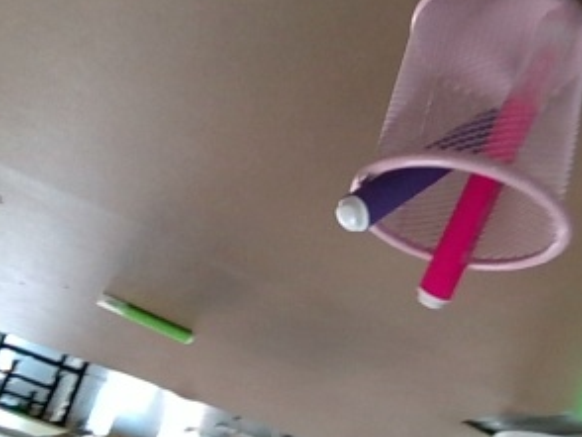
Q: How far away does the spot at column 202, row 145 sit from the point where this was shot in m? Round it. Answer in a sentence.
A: The camera is separated from the spot at column 202, row 145 by 0.53 m.
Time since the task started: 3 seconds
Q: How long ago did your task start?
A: My task started 3 seconds ago.
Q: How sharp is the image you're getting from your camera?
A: The image is somewhat soft and grainy, without crisp detail.
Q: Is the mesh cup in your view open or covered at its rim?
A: Open at the rim
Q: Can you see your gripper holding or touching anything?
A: No, I can't see my gripper holding or touching anything in this view.
